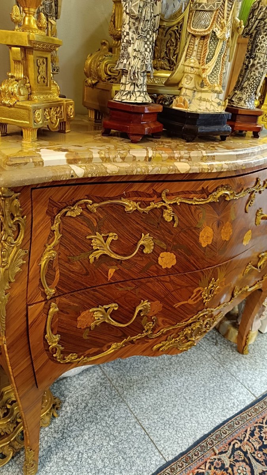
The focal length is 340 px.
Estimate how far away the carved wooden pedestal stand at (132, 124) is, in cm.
80.8
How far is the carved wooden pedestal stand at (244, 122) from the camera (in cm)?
105.8
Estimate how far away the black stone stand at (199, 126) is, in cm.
90.1
